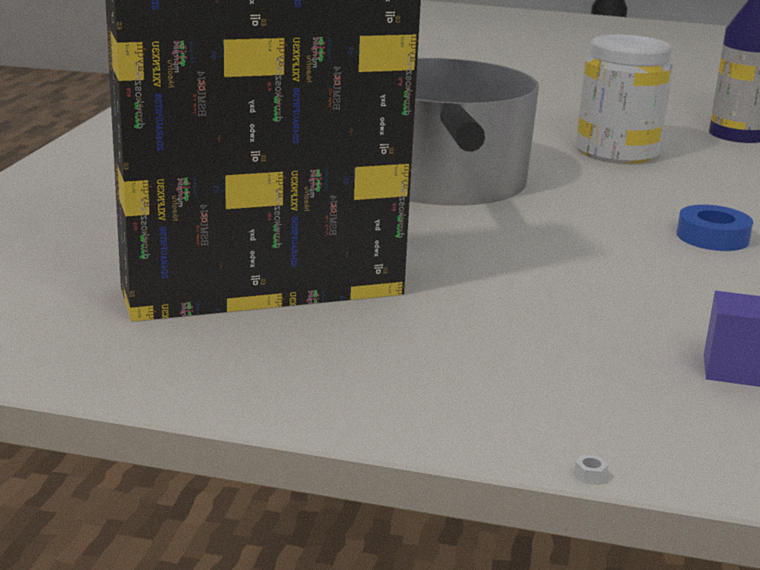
> Distance from camera: which is greater, pixel x=131, y=201 or the jar at pixel x=624, y=99?
The jar at pixel x=624, y=99.
> Guess how far the pot at pixel x=499, y=121 is from the lens. No need to be exact.
About 103 cm.
> which one is more distant the nut at pixel x=591, y=469 or pixel x=105, y=240
Pixel x=105, y=240.
> Is pixel x=444, y=59 or pixel x=351, y=126 the nearer one?
Pixel x=351, y=126.
> Distance of pixel x=166, y=310 from the lens? No need to be exact.
About 81 cm.
